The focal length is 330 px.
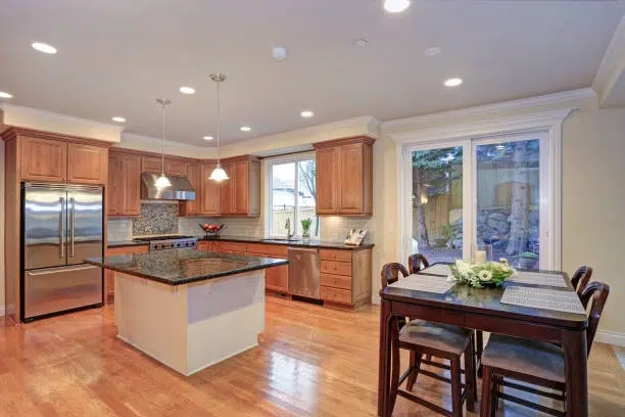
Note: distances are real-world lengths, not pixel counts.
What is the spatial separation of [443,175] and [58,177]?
5115 mm

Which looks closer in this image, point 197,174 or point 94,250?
point 94,250

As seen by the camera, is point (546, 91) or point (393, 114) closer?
point (546, 91)

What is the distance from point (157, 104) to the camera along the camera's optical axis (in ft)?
13.1

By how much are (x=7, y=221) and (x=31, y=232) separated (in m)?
0.66

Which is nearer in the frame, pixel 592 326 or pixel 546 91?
pixel 592 326

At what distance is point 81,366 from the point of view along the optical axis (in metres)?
2.98

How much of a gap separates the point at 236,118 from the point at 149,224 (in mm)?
2871

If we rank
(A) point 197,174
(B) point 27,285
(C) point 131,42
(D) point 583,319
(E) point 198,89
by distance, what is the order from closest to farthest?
(D) point 583,319
(C) point 131,42
(E) point 198,89
(B) point 27,285
(A) point 197,174

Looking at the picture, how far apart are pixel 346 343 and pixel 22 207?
4.22m

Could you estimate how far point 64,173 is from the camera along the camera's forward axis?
4469mm

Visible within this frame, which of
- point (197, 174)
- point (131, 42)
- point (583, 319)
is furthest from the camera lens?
point (197, 174)

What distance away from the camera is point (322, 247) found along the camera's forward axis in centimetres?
483

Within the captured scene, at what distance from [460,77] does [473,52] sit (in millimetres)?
488

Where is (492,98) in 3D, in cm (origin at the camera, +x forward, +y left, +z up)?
(377, -203, 124)

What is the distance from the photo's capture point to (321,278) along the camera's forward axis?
15.9 feet

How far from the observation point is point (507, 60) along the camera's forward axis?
2.84 m

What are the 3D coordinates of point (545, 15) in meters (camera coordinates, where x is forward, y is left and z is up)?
(2.21, -1.54, 1.27)

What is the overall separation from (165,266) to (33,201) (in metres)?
2.52

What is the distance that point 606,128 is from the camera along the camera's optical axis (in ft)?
11.4

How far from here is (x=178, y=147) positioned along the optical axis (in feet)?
20.5

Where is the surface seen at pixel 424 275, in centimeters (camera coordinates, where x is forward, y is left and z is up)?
(272, -91, -54)

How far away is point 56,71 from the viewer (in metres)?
3.04
